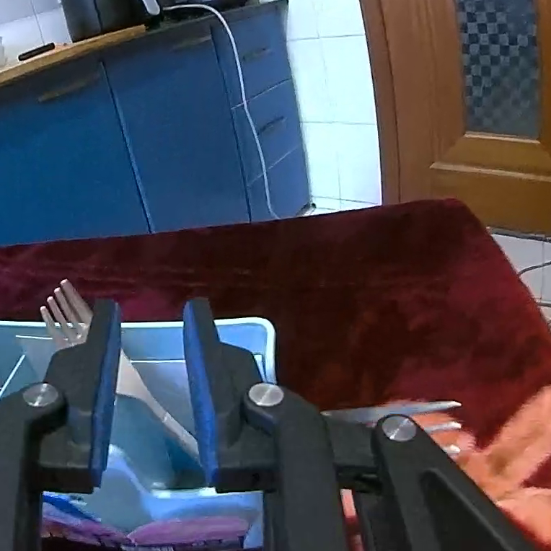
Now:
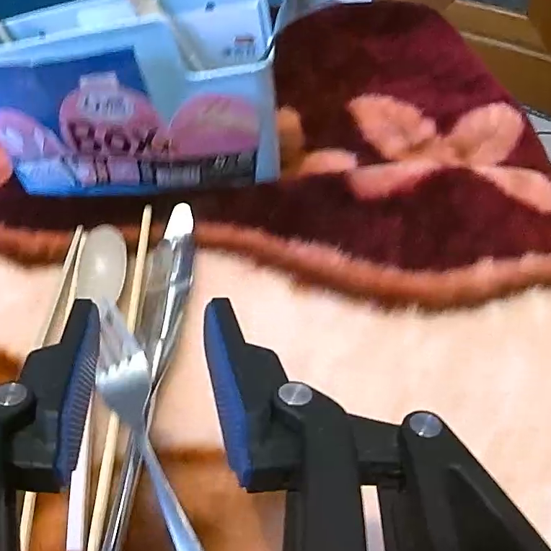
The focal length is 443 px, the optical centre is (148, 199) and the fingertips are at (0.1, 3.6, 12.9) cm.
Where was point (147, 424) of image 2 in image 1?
out of view
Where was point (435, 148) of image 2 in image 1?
[470, 466]
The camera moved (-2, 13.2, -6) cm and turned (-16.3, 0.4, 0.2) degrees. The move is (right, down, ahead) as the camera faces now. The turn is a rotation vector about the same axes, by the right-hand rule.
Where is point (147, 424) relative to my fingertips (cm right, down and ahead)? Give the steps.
Match in image 1: out of view, so can't triangulate
Estimated depth ≈ 16.6 cm
Right of the camera ≈ 0.0 cm
Down from the camera ≈ 9.3 cm
From the fingertips = (right, down, depth) - fingertips = (0.0, 9.3, 16.6) - (0.1, 3.6, 12.9) = (-0.1, 5.7, 3.7) cm
Between the fingers? no
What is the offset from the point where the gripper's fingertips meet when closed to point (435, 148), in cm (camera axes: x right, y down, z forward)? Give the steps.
Match in image 1: (470, 466)
Lens distortion: too large to triangulate
Estimated depth ≈ 25.9 cm
Right of the camera ≈ 19.8 cm
Down from the camera ≈ -3.5 cm
From the fingertips = (right, down, depth) - fingertips = (19.8, -3.5, 25.9) - (0.1, 3.6, 12.9) = (19.7, -7.1, 13.0) cm
Between the fingers? no
